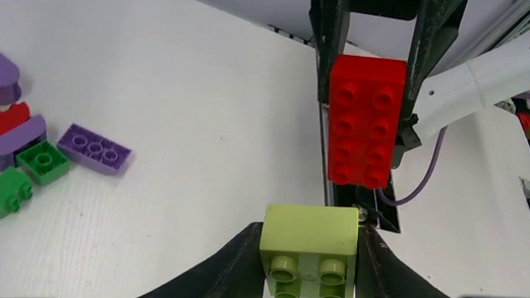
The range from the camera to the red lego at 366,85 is 7 inches.
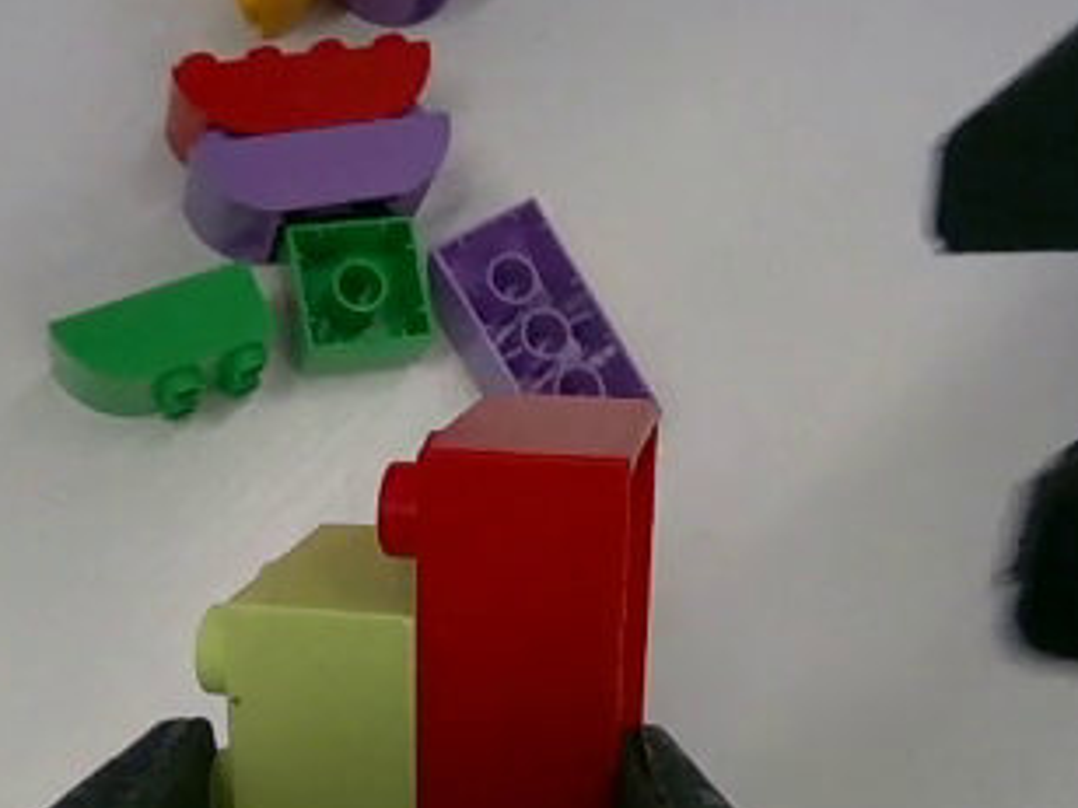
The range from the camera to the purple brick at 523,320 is 13 inches.
